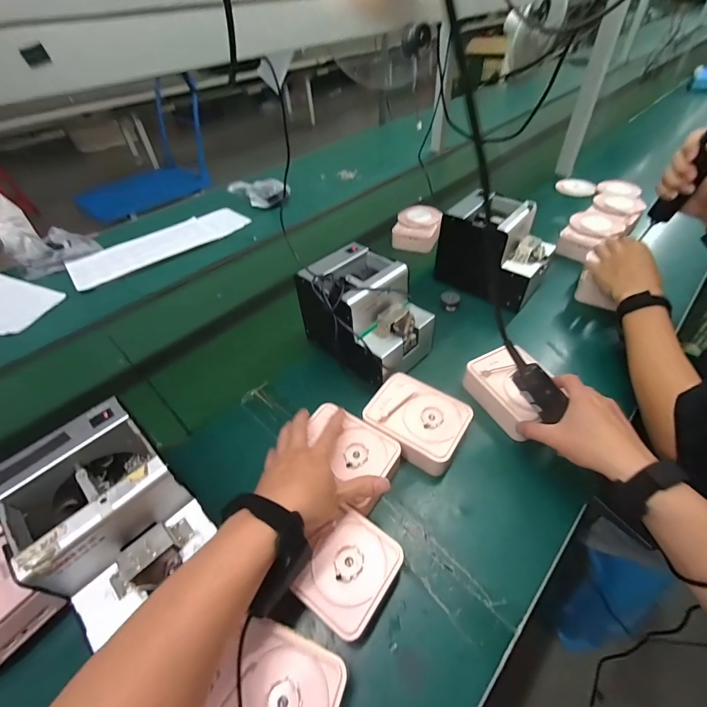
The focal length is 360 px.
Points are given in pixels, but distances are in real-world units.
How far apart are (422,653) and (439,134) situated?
137.5 centimetres

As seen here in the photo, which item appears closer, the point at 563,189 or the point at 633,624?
the point at 633,624

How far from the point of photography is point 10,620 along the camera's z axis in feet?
1.093

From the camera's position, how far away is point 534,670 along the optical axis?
0.898 meters

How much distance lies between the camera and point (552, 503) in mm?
418

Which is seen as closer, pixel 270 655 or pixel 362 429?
pixel 270 655

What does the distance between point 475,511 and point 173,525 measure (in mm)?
333

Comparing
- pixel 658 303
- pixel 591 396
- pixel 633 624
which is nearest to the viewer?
pixel 591 396

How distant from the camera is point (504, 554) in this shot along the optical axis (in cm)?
39.7

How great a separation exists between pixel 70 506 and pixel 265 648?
0.810 ft

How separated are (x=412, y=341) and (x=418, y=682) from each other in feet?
1.265

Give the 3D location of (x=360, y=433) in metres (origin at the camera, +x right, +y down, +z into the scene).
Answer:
(0.009, 0.104, 0.467)

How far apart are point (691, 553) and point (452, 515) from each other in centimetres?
21.3

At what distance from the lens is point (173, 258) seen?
90.1 cm

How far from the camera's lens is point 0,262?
0.957m

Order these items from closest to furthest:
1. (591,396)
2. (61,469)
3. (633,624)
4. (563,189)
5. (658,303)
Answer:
(61,469) < (591,396) < (658,303) < (633,624) < (563,189)

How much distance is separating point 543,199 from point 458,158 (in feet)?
1.304

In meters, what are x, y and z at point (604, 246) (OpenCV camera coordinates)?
(0.432, -0.185, 0.619)

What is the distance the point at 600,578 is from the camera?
71.5 cm

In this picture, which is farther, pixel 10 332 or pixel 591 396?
pixel 10 332

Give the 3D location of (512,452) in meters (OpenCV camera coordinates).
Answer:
(0.209, 0.130, 0.471)

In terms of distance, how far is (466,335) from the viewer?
0.714 metres

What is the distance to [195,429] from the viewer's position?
0.540m
